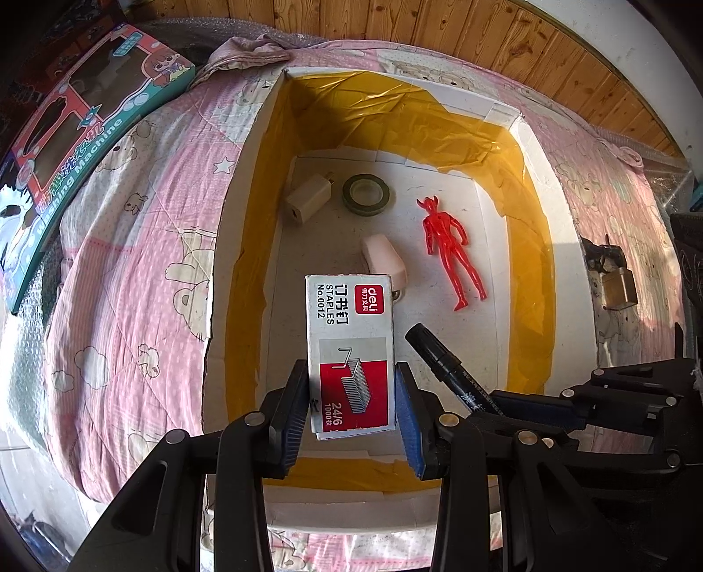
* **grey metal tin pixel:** Not in the image.
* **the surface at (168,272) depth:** 22.8 centimetres.
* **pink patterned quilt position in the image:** (145,247)
